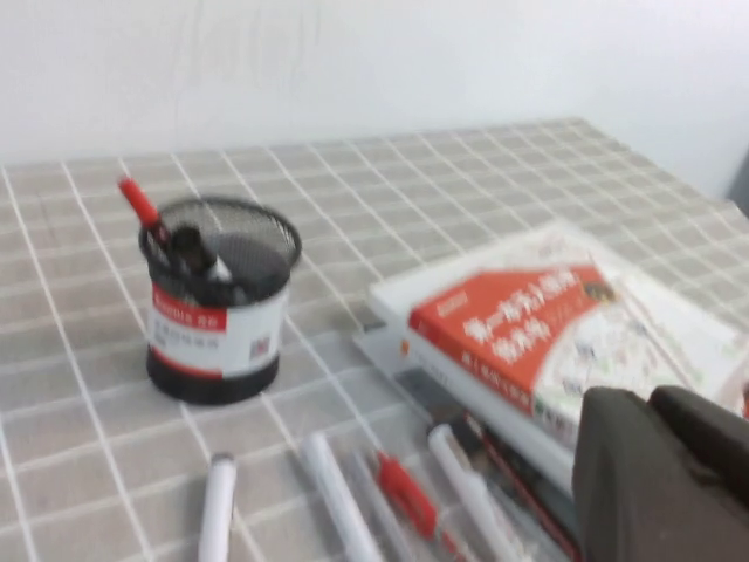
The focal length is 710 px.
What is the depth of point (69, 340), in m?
0.461
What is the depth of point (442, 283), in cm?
49.5
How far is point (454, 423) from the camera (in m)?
0.441
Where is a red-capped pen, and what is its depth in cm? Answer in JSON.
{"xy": [396, 482], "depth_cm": 39.3}
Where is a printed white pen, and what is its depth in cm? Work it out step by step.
Location: (222, 474)
Edge pixels: (204, 506), (232, 509)
Apparent span = sqrt((232 - 204)**2 + (509 - 506)**2) = 28 px
Actual span ~ 1.4 cm
Distance = focal length * actual span / apparent span = 710 * 1.4 / 28 = 35.5 cm
